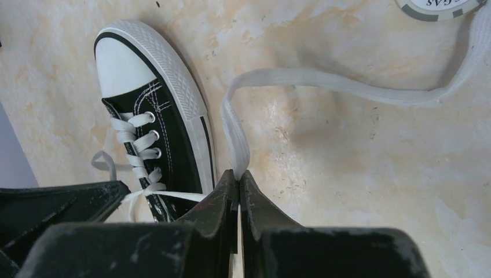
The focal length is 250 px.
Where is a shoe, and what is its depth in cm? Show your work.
Pixel: (152, 99)
Edge pixels: (116, 129), (204, 104)
Apparent size = √((204 − 116)² + (129 − 104)²) = 91 px
Real size ≈ 7.4 cm
Depth = focal length × real size / apparent size = 250 × 7.4 / 91 = 20.3 cm
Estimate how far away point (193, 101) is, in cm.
19.0
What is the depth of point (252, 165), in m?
0.196
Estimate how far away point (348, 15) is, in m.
0.132
